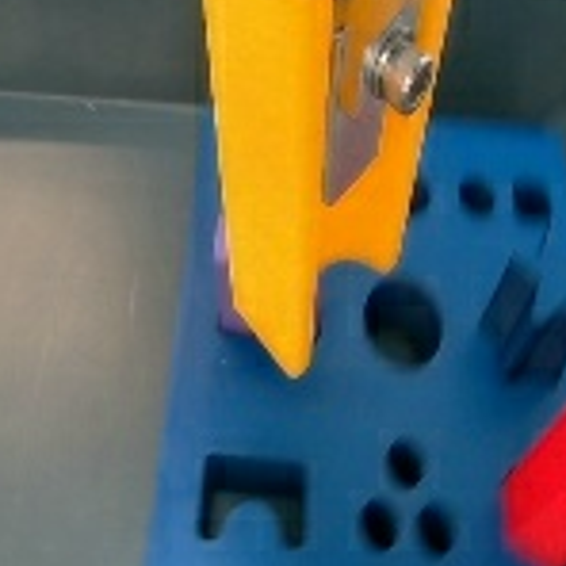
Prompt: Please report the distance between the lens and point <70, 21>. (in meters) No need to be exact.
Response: 0.41

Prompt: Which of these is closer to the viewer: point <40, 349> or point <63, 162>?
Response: point <40, 349>

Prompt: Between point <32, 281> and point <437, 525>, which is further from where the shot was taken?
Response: point <32, 281>

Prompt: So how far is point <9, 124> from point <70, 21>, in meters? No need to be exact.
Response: 0.08

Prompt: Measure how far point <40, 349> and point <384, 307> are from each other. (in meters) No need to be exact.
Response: 0.21

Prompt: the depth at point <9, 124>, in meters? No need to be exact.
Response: 0.44

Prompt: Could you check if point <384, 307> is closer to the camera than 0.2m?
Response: no

